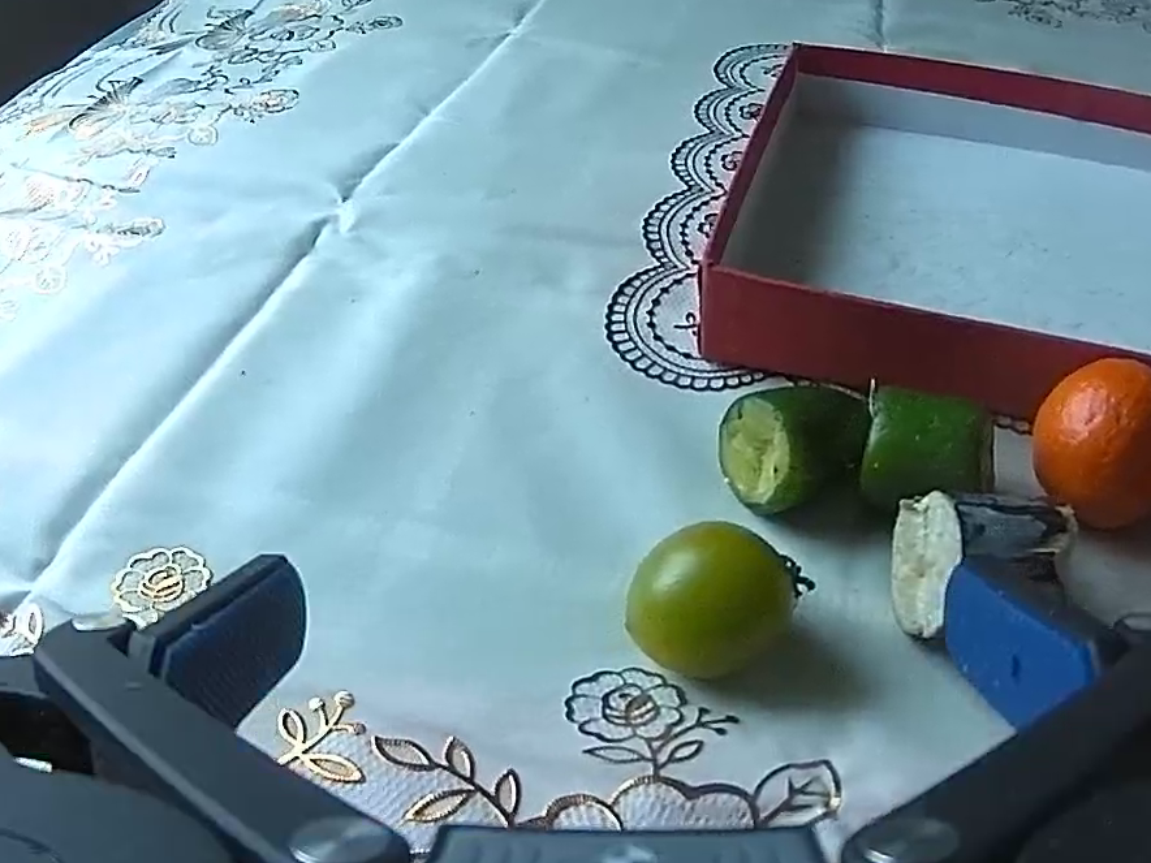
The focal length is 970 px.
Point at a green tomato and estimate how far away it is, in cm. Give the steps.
Location: (707, 598)
Opposite edges: (651, 659), (767, 543)
Size in the image = √((767 - 651)² + (659 - 543)²) = 164 px
Actual size ≈ 3.5 cm
Distance = focal length × actual size / size in the image = 970 × 3.5 / 164 = 20.7 cm
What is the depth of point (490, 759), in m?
0.186
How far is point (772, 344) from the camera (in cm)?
27.7
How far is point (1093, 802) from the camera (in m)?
0.060
